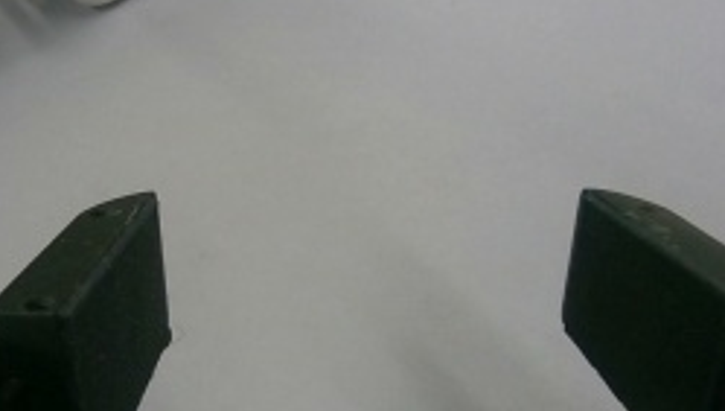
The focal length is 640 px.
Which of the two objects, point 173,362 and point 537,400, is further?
point 173,362

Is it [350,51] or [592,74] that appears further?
[350,51]

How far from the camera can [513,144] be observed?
0.207 metres

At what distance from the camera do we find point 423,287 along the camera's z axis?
17.9 centimetres

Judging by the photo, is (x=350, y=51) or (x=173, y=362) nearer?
(x=173, y=362)

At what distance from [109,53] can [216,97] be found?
0.301ft

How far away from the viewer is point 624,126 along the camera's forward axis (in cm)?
20.0

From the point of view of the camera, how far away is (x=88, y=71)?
31.5cm

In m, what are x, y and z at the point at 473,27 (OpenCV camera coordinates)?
(0.043, -0.069, 0.254)

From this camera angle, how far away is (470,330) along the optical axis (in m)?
0.166

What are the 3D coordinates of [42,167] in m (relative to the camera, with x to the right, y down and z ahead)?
(-0.141, -0.017, 0.270)

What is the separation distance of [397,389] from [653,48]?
0.145m

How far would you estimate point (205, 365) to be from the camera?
17.9cm

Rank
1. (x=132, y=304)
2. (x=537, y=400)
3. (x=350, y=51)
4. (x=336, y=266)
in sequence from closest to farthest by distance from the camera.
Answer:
(x=132, y=304) → (x=537, y=400) → (x=336, y=266) → (x=350, y=51)

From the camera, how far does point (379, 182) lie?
21.1 centimetres

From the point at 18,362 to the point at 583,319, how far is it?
0.269 feet

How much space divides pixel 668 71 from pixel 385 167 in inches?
3.73

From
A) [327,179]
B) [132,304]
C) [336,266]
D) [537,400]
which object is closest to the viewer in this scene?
[132,304]

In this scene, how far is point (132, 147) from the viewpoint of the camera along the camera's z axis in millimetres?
262

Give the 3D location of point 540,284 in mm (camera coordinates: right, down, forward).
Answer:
(47, 21, 171)

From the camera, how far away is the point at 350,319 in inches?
7.01

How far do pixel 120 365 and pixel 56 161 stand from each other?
0.712 feet

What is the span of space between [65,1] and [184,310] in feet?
0.889
